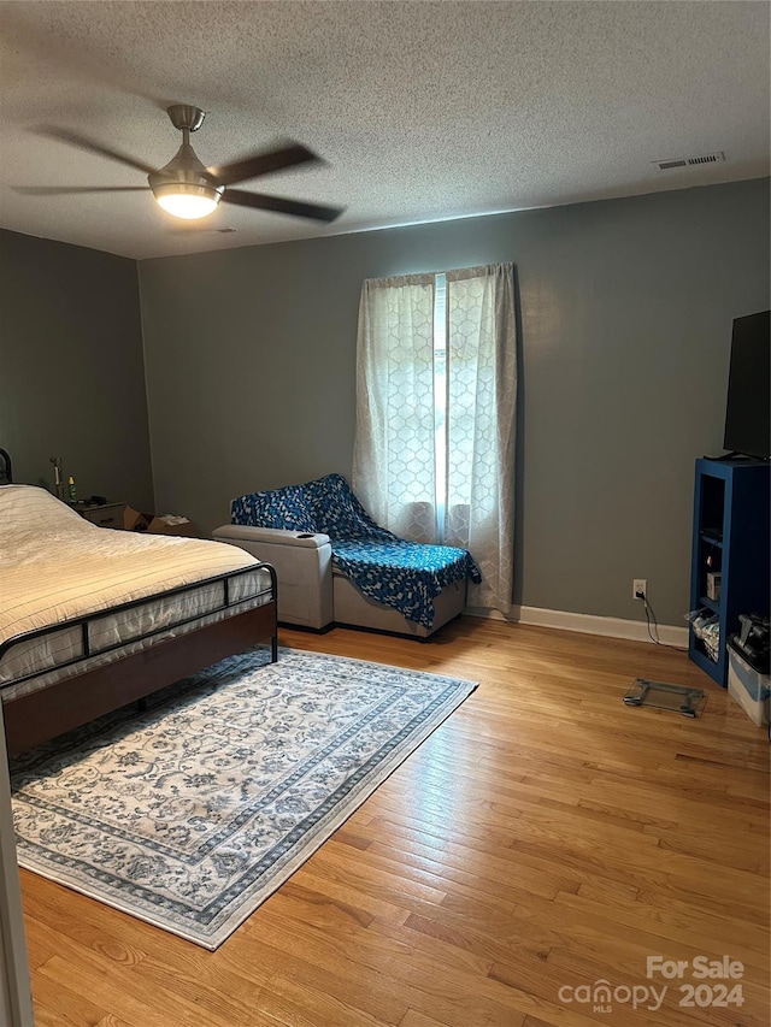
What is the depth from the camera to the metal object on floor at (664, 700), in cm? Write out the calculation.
Edges: (627, 690), (703, 704)
Real span across the line of sight ~ 37.1 cm
Apparent span = sqrt((703 - 627)**2 + (704 - 690)**2) = 77 px
Focal length ~ 690 px
Distance = focal length * real span / apparent span = 690 * 37.1 / 77 = 332.5 cm
